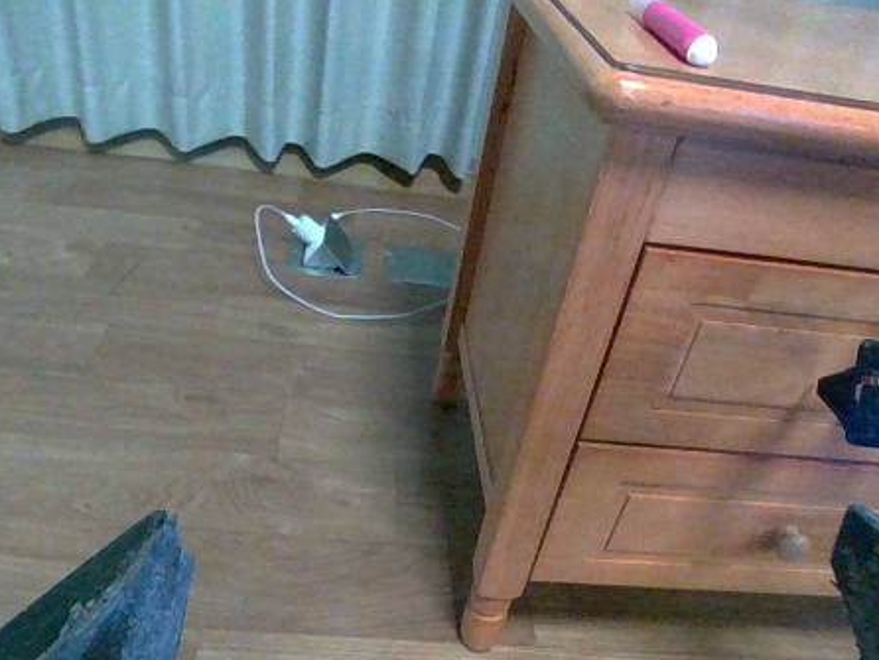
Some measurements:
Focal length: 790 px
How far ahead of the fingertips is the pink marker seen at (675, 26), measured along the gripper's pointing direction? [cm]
39.1 cm forward.
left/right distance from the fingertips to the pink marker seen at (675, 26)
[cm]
Roughly 12.9 cm right for the pink marker seen at (675, 26).
